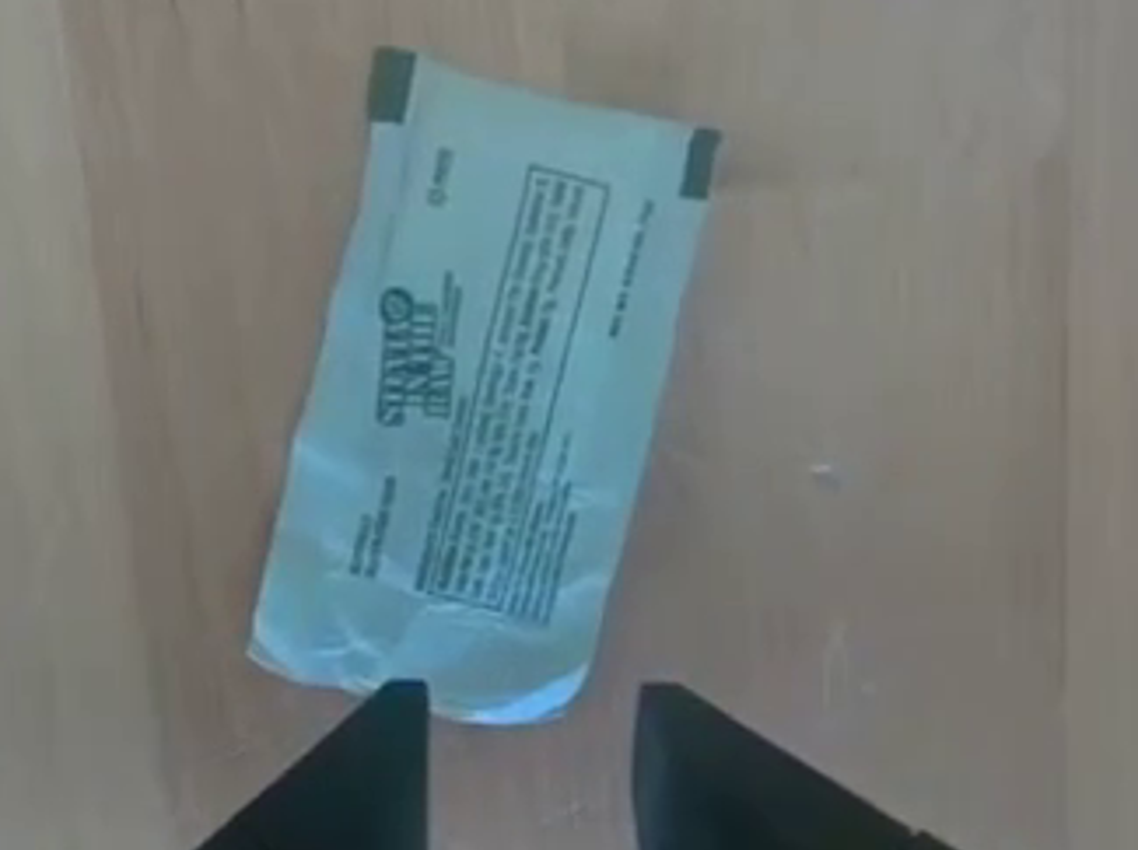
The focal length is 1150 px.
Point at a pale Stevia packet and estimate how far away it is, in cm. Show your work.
Location: (533, 208)
Endpoints: (320, 358), (647, 434)
Span in the image = √((647 - 320)² + (434 - 358)²) = 336 px
Actual span ≈ 3.2 cm
Distance from the camera = focal length · actual span / span in the image = 1150 · 3.2 / 336 = 11.0 cm
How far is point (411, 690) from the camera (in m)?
0.098
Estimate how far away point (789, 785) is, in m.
0.081
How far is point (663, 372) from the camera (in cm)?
11.0
